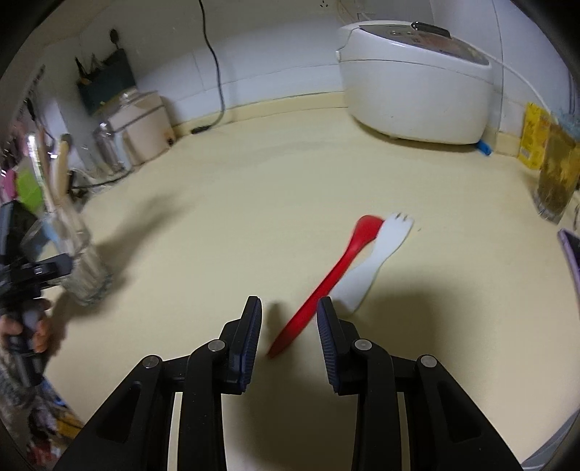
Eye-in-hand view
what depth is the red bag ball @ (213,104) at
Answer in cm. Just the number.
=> Not in the image.
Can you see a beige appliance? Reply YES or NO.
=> YES.
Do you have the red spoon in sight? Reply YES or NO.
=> YES.
